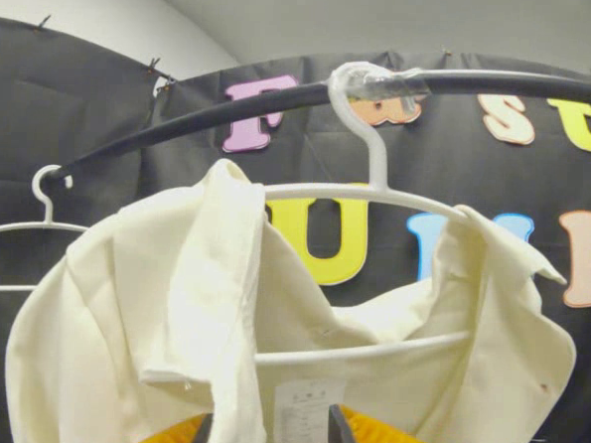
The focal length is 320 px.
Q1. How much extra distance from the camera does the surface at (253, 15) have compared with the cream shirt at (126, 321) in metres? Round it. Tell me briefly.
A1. About 1.92 meters.

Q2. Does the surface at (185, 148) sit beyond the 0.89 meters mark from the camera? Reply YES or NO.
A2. YES

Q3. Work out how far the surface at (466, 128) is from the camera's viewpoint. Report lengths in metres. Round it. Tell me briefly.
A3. About 0.81 meters.

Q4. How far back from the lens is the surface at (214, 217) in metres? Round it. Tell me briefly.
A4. 0.12 meters from the camera.

